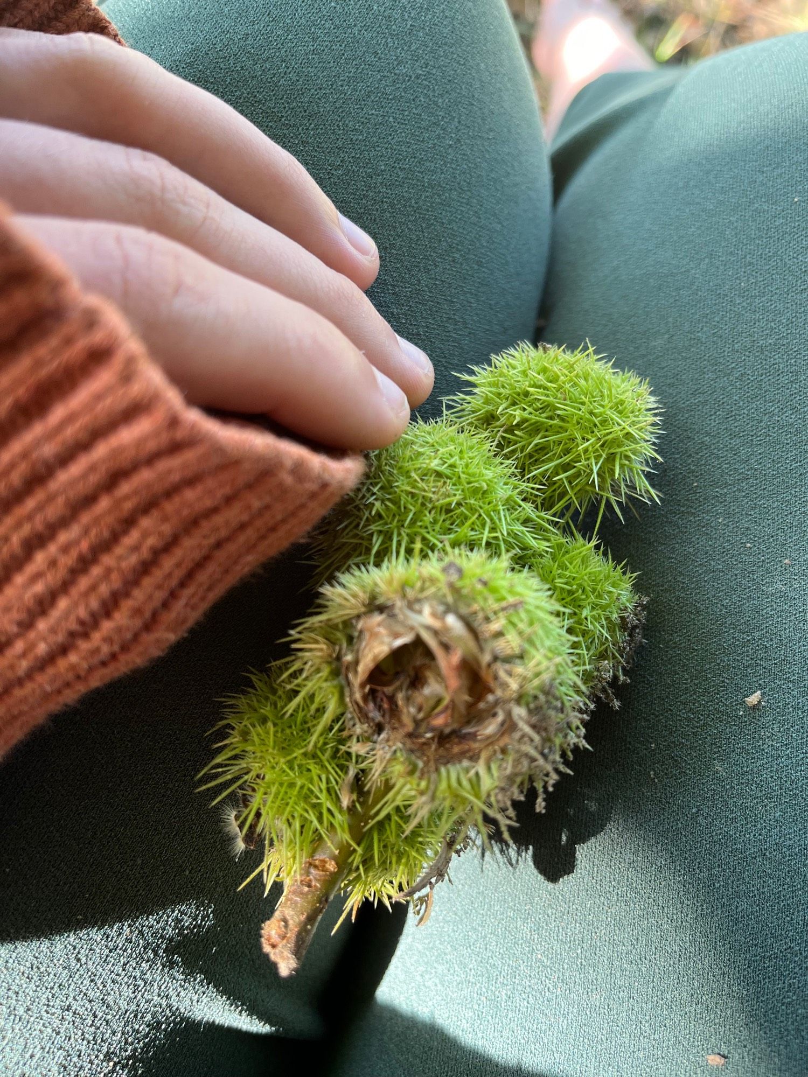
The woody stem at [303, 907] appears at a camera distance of 111 mm.
